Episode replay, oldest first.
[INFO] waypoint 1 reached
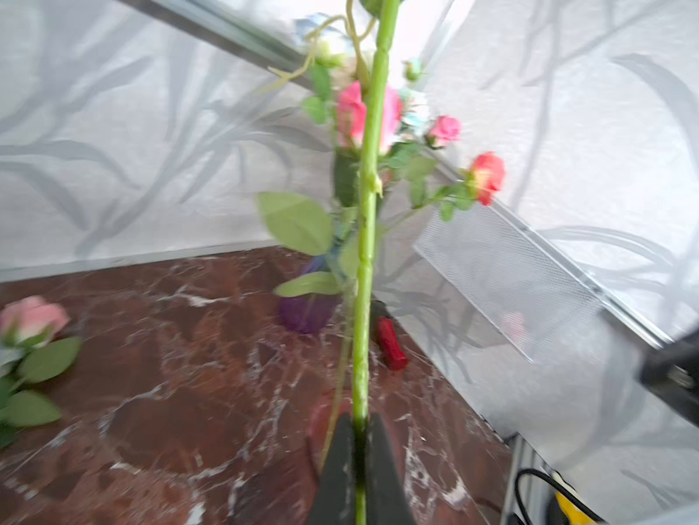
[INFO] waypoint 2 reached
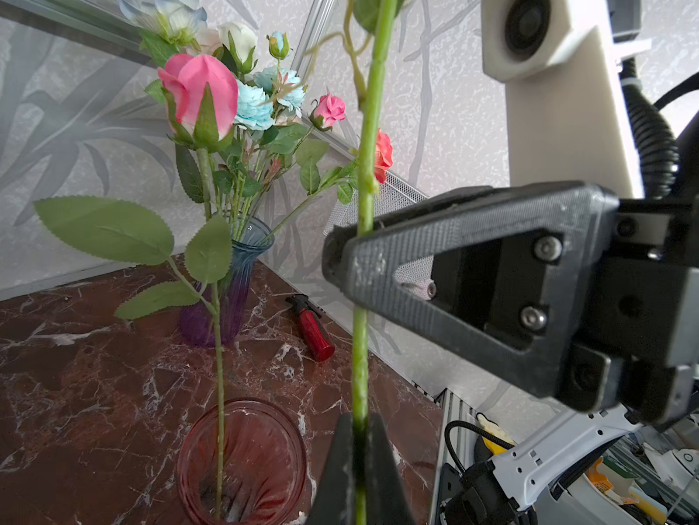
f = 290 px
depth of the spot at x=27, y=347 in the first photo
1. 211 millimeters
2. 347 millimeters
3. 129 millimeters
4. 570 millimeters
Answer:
2
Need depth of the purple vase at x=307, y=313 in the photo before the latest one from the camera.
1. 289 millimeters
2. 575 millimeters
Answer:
2
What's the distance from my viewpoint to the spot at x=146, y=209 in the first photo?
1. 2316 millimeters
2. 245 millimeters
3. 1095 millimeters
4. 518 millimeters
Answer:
4
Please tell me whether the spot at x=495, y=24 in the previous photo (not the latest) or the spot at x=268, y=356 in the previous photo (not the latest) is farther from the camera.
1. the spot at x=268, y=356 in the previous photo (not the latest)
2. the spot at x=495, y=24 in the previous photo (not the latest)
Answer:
2
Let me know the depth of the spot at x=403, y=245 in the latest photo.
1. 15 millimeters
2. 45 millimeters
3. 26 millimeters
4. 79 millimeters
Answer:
4
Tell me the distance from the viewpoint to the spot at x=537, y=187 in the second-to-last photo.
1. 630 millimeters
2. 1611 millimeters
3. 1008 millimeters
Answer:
1
